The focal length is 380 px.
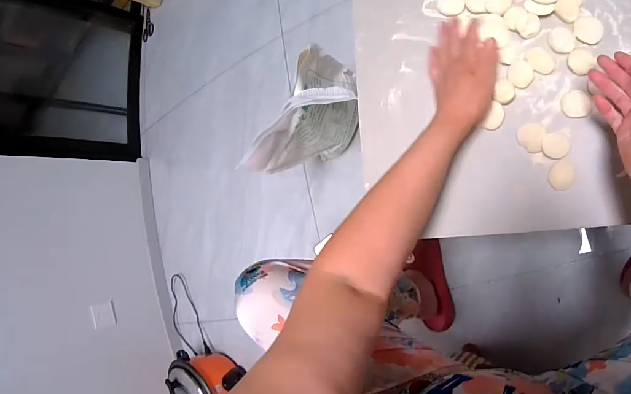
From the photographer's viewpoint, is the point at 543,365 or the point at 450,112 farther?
the point at 543,365

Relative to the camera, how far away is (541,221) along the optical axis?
0.388m

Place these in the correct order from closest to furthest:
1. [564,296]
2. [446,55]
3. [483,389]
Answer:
[483,389] → [446,55] → [564,296]

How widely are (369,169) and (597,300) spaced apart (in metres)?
0.554

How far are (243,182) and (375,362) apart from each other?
77.8 cm

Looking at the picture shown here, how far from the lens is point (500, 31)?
40.5cm

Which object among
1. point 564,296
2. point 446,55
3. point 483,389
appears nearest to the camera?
point 483,389

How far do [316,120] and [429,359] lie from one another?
494mm

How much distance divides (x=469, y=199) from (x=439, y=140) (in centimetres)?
9.8

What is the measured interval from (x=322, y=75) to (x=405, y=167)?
43.0cm

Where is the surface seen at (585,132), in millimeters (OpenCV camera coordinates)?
(311, -82, 360)

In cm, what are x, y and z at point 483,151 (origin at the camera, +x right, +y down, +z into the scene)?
(20.3, -5.8, 43.1)

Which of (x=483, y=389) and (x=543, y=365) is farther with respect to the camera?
(x=543, y=365)

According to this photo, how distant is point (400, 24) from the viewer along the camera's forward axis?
1.645ft

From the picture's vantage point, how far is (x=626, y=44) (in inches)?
12.61

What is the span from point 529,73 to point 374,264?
302mm

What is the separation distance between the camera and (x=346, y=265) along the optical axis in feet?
1.138

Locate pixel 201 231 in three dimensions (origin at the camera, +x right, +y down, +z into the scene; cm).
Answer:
(-39.9, 11.4, 127.8)

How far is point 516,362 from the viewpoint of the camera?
701 mm

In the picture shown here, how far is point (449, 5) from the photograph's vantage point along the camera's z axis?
454mm

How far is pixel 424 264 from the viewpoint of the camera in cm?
75.0

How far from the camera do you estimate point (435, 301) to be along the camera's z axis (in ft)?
2.366
